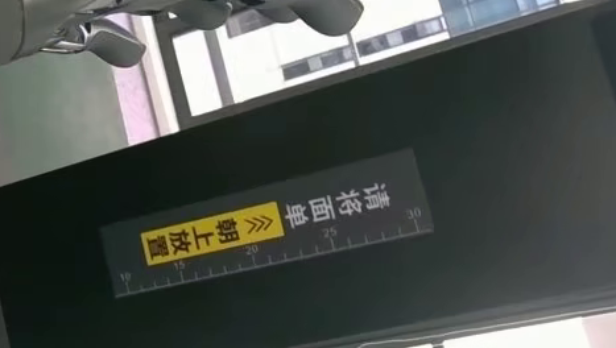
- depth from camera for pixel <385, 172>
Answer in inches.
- 12.5 inches
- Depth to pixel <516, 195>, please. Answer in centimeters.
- 30.5 centimeters
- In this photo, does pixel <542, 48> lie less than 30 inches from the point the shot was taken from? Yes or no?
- yes
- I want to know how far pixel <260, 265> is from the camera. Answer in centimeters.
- 32.8 centimeters
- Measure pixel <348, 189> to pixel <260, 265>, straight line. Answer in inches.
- 2.6 inches
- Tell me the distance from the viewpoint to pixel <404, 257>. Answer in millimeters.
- 315 millimeters
